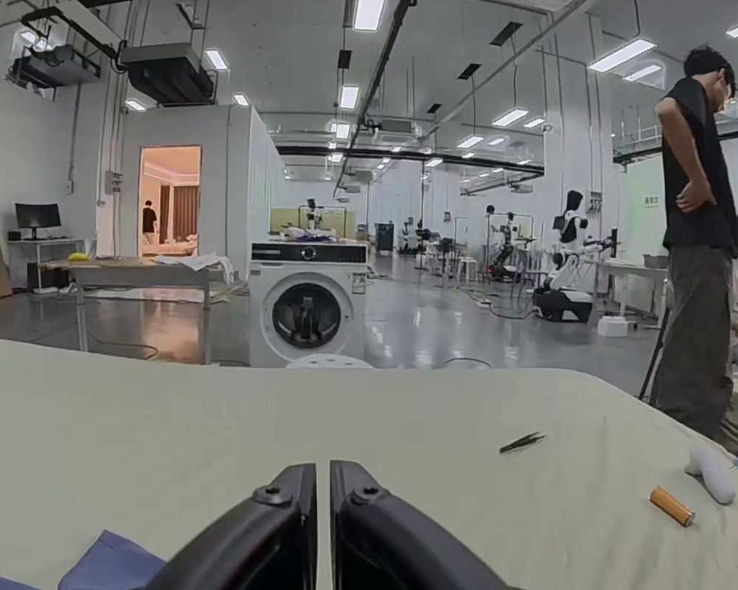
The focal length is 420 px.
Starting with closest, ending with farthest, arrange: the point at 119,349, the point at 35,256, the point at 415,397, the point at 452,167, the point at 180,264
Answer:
1. the point at 415,397
2. the point at 180,264
3. the point at 119,349
4. the point at 35,256
5. the point at 452,167

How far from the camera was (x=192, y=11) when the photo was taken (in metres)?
6.12

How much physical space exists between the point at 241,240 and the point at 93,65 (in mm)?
3845

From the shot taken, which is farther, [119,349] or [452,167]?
[452,167]

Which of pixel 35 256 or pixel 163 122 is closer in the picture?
pixel 35 256

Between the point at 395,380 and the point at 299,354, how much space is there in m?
1.25

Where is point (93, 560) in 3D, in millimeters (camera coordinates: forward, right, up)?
(284, -255, -257)

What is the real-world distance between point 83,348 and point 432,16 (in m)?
7.79

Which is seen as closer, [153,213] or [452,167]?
[153,213]

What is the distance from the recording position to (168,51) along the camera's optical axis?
467.5cm

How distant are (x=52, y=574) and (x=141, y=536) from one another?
10.9 centimetres

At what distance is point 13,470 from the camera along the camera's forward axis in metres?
0.39

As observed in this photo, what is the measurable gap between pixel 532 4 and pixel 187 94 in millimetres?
5139

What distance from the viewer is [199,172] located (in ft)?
21.12

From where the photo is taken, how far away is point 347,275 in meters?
2.05

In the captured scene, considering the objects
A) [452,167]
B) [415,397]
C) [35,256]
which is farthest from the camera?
[452,167]

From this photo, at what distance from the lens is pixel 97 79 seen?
510.5 cm

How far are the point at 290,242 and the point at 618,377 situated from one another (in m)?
2.46

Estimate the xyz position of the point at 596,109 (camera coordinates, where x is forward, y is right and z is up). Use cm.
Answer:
(625.5, 410.6, 322.5)

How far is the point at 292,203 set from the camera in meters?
7.92

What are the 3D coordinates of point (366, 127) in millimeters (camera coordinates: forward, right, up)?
(8004, -20, 3394)

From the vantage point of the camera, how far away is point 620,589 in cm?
30.2

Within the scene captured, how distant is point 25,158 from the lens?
445.9cm
